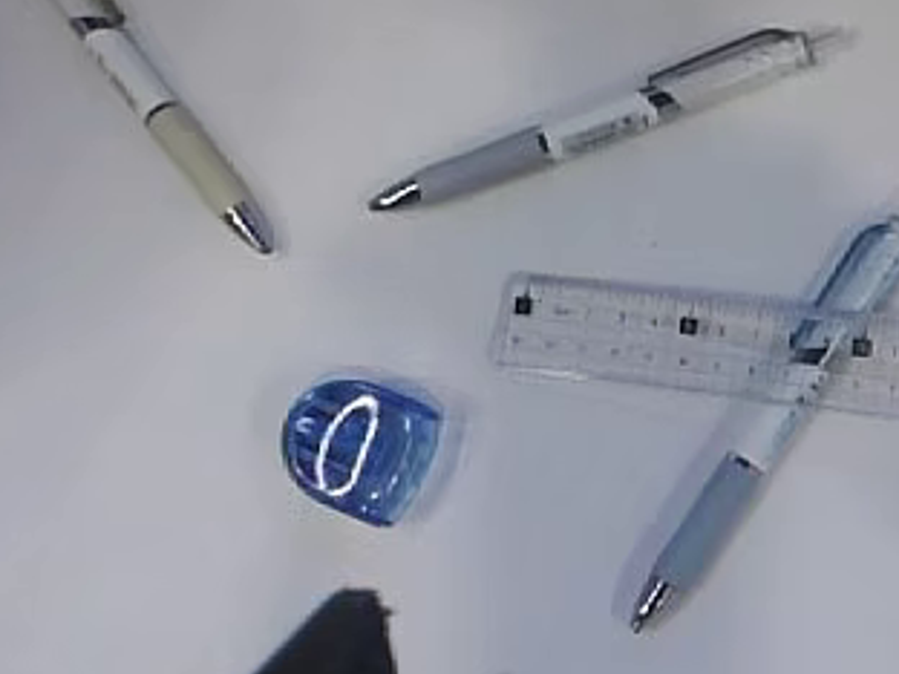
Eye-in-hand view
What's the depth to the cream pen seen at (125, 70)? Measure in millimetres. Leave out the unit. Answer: 428
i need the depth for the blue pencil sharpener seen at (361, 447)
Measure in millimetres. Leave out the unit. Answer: 391
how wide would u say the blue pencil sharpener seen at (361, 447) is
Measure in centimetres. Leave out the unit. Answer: 4.2
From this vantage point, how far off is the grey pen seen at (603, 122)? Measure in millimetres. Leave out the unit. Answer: 413
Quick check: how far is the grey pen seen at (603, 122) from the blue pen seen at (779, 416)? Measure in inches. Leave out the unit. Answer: 4.0
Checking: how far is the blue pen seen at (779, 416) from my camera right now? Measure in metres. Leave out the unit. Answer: 0.393
